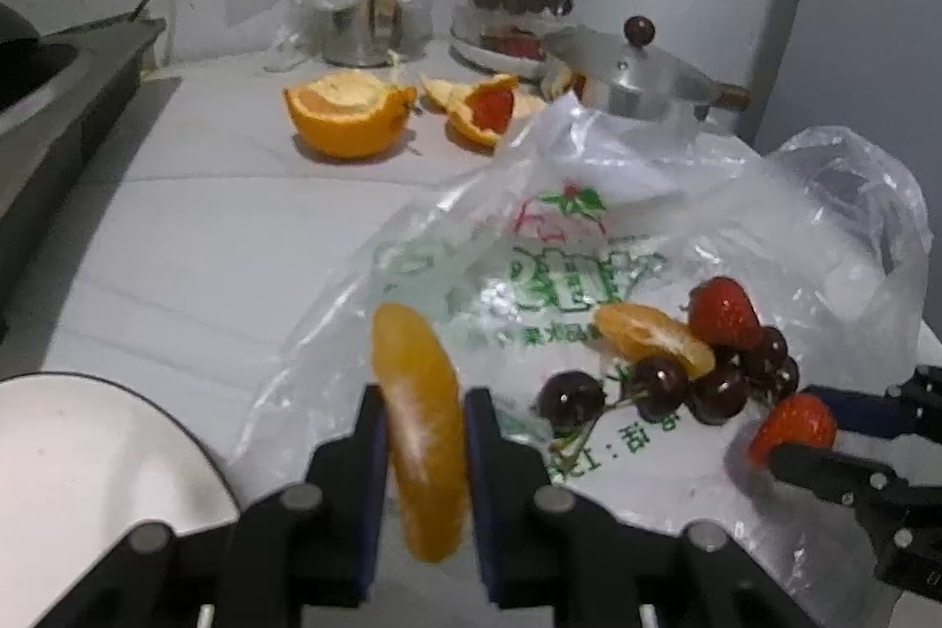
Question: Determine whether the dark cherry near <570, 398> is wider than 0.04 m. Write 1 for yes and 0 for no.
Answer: 0

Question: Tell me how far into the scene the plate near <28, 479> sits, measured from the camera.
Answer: 0.146 m

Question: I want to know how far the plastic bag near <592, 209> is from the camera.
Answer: 0.227 m

